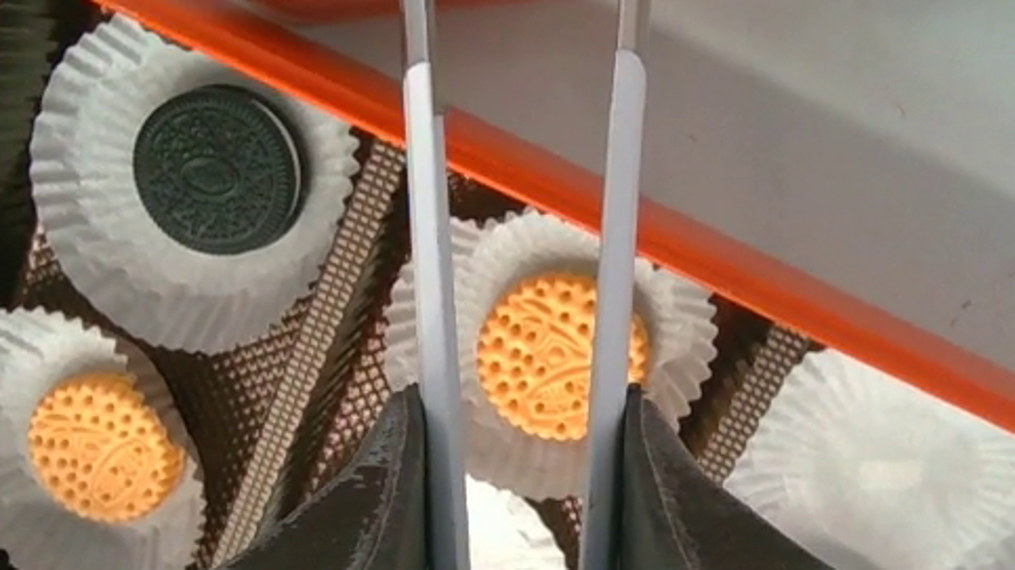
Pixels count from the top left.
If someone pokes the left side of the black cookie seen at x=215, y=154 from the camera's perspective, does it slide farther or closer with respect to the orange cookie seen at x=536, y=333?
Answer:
Closer.
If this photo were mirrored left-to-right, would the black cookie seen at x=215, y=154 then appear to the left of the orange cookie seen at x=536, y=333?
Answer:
No.
